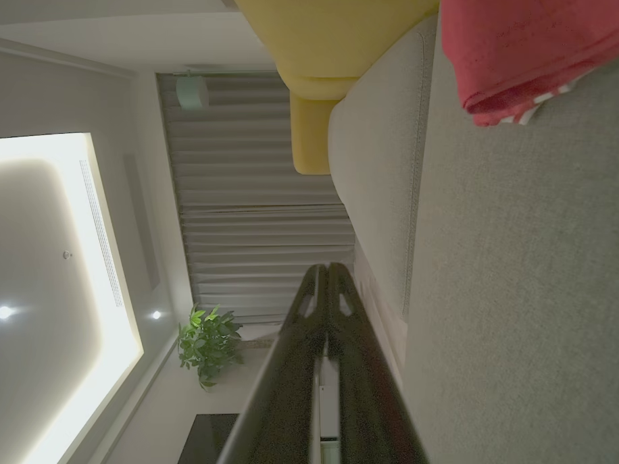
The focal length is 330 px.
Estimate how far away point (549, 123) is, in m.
0.165
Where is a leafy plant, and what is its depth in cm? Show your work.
Pixel: (207, 341)
Endpoints: (182, 364), (235, 323)
Apparent size = √((235 - 182)² + (364 - 323)²) = 67 px
Actual size ≈ 72.1 cm
Distance = focal length · actual size / apparent size = 330 · 72.1 / 67 = 355.1 cm
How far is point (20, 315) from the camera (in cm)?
225.7
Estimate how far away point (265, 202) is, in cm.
363.8
